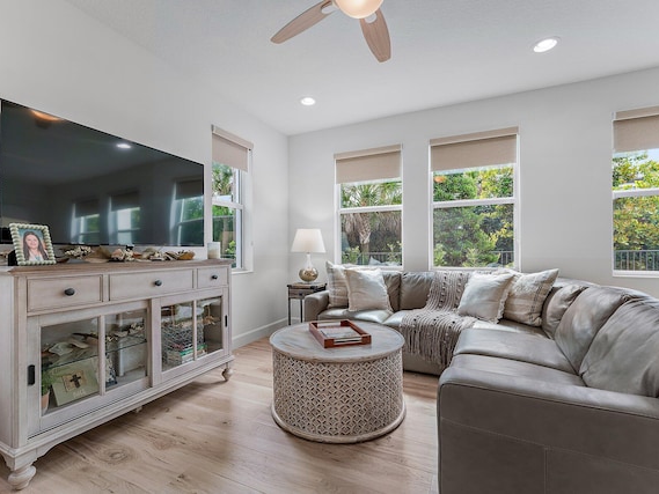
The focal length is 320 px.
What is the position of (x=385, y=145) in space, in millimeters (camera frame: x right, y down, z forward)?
(658, -1205, 3770)

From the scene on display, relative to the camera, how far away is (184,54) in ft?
8.25

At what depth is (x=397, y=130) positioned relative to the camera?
146 inches

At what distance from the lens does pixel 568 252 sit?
3001mm

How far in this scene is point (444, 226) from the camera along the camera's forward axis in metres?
3.55

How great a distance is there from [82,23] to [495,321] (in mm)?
3626

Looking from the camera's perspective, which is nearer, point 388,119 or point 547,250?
point 547,250

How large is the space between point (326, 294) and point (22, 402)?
7.61ft

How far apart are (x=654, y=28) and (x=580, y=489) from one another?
2999 mm

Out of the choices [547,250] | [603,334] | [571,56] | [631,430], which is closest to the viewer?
[631,430]

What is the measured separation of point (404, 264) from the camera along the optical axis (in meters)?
3.67

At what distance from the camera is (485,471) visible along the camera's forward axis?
3.38ft

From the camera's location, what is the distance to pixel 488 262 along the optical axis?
11.0 feet

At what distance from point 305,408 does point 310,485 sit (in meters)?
0.40

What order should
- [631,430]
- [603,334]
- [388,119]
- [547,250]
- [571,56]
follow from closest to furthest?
[631,430] → [603,334] → [571,56] → [547,250] → [388,119]

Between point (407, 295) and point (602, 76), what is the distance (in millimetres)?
2665

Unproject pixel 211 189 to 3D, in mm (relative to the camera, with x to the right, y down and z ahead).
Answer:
(-1143, -561, 3100)

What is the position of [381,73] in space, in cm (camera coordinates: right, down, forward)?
(46, -152, 280)

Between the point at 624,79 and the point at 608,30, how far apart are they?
88 cm

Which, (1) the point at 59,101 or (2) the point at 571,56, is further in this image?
(2) the point at 571,56

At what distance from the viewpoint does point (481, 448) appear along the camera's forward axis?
40.9 inches

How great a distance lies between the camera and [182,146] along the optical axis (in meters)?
2.79
